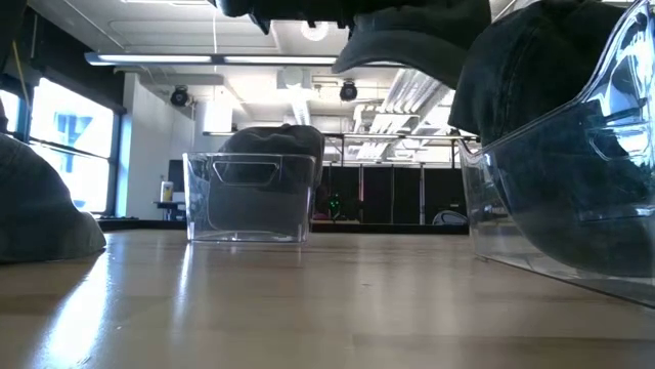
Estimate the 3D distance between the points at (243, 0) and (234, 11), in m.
0.024
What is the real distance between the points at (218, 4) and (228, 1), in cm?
2.8
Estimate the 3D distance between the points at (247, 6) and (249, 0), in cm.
0.9
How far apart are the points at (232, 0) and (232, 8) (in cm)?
1.8
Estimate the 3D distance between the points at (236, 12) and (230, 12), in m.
0.008
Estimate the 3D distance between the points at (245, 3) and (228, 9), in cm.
2.5
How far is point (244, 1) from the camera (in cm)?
45.2
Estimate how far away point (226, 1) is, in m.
0.444
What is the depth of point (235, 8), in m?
0.459
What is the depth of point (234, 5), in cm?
45.2
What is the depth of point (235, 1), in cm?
44.5
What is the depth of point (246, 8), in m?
0.469
